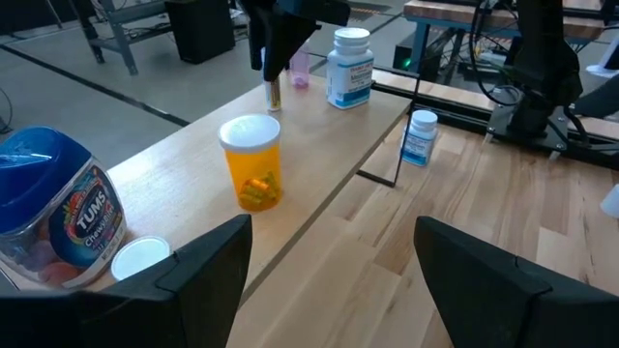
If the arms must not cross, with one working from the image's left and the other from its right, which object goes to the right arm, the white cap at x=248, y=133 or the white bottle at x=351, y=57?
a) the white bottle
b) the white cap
a) the white bottle
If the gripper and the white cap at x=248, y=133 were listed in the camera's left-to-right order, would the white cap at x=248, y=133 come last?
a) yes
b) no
b) no
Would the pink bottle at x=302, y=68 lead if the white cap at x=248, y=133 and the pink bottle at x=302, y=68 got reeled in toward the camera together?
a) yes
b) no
b) no
